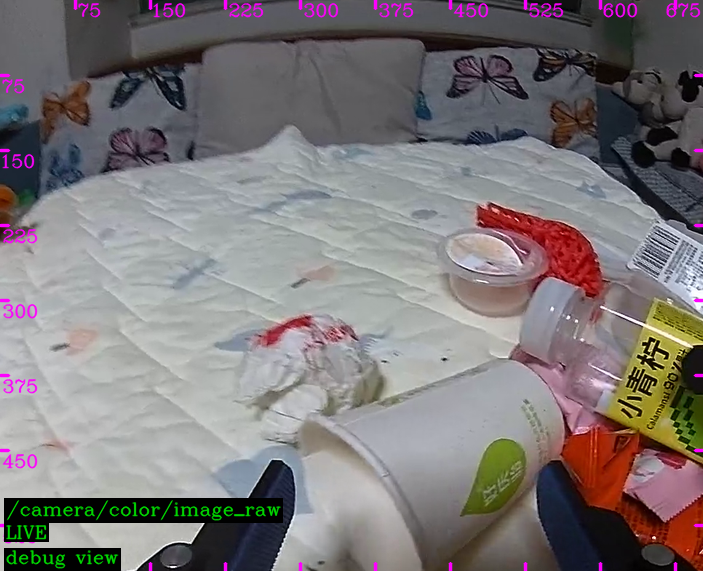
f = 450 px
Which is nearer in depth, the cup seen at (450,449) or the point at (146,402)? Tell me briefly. The cup seen at (450,449) is closer to the camera.
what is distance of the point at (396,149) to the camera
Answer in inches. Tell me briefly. Looks like 21.8 inches.
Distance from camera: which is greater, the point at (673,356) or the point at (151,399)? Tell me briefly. The farther one is the point at (151,399).
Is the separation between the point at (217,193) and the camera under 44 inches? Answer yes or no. Yes.
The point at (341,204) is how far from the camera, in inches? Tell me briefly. Looks like 16.2 inches.
